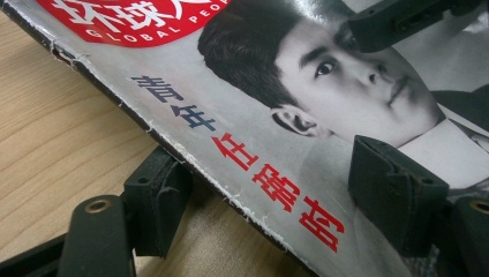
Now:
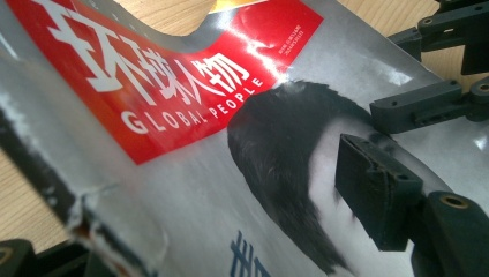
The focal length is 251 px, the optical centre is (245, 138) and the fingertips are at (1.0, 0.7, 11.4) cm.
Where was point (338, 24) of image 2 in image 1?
out of view
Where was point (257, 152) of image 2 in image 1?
[230, 37]
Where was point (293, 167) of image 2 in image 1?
[264, 45]
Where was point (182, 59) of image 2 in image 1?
out of view
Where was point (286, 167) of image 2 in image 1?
[257, 45]
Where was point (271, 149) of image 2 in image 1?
[246, 34]
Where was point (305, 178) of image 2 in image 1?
[274, 52]
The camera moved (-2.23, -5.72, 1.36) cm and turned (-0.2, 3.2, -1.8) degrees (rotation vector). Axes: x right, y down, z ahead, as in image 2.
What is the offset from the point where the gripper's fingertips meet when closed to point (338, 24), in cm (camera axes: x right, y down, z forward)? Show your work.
Same point in image 1: out of view, so can't triangulate
Estimated depth: about 14.8 cm
Right of the camera = (x - centre x) * depth / focal length = (338 - 245) * 14.8 / 251 = 5.5 cm
Down from the camera = (y - centre y) * depth / focal length = (24 - 138) * 14.8 / 251 = -6.7 cm
From the fingertips = (right, down, depth) - fingertips = (5.5, -6.7, 14.8) - (1.0, 0.7, 11.4) = (4.5, -7.4, 3.4) cm
Between the fingers? no
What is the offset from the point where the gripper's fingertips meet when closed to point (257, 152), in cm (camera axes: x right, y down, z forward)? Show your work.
Same point in image 1: (230, 37)
Lens distortion: small
Without the rotation = (230, 37) rotated by (0.2, -3.2, 1.8) degrees = (219, 35)
Shift in y = 35 - 152 = -117 px
Pixels from centre = 35 - 138 = -103 px
Depth = (focal length * move down - pixels from centre * move ahead) / shift = (251 * (-5.72) - (-103) * 1.36) / (-117) = (-1435.72 - (-140.08)) / (-117) = -1295.64 / (-117) = 11.1 cm
Right of the camera = (x - centre x) * depth / focal length = (257 - 245) * 11.1 / 251 = 0.5 cm
Down from the camera = (y - centre y) * depth / focal length = (152 - 138) * 11.1 / 251 = 0.6 cm
From the fingertips = (right, down, depth) - fingertips = (0.5, 0.6, 11.1) - (1.0, 0.7, 11.4) = (-0.5, -0.1, -0.3) cm
Between the fingers? yes
